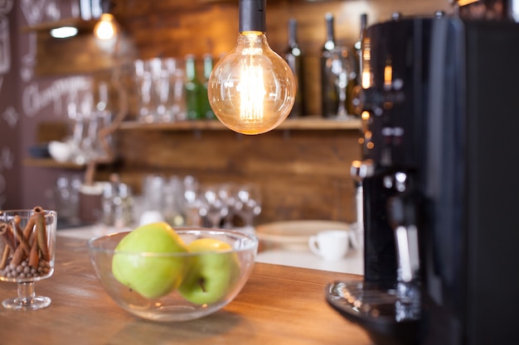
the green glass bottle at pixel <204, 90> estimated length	18 centimeters
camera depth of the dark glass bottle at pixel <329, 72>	256 centimeters
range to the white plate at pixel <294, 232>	258 centimeters
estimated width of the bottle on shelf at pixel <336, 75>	8 centimeters
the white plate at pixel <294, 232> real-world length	23 centimeters
